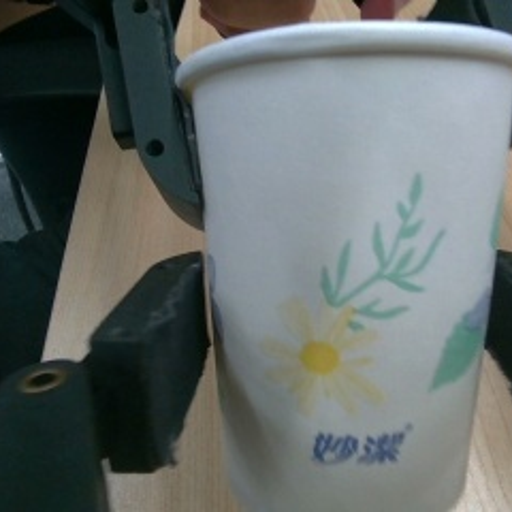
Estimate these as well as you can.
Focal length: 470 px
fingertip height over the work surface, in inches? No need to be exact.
4 in
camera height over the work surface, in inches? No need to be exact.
7 in
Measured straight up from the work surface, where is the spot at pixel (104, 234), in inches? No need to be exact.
0 in
